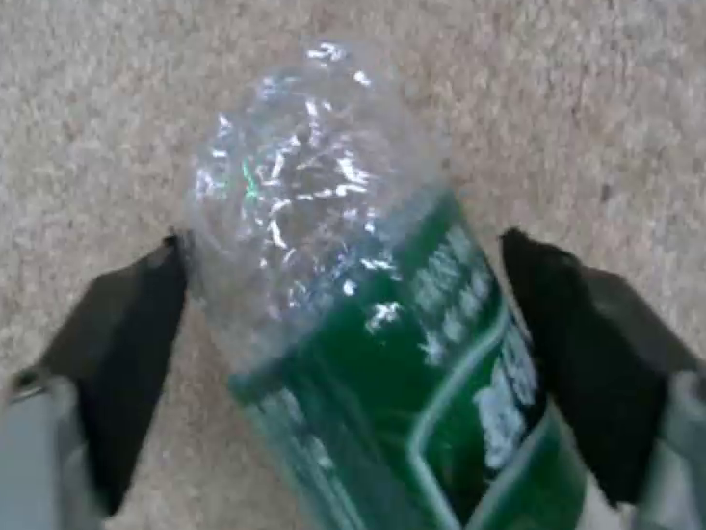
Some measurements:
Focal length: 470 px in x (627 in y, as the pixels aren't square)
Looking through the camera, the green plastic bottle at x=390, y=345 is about 10 centimeters away.
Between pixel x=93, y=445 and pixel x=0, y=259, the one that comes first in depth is pixel x=93, y=445.
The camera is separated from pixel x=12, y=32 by 12 centimeters.
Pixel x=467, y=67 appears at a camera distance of 14 centimeters.
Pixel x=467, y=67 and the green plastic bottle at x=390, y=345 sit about 7 centimeters from each other.
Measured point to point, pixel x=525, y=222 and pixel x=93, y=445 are 12 centimeters apart.
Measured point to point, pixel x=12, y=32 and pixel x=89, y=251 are 5 centimeters apart.
